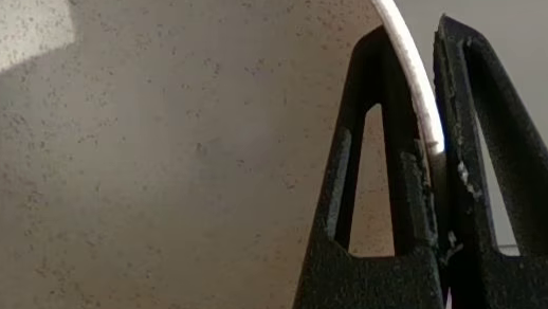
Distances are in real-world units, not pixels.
From the spot at x=533, y=0 to the spot at x=81, y=158 it is 159 mm.
The distance between the lens and the spot at x=108, y=88 is 180 mm.
From the viewpoint of this photo, the spot at x=81, y=158 is 185 mm away.
The spot at x=36, y=171 appears at a camera distance of 186 mm.
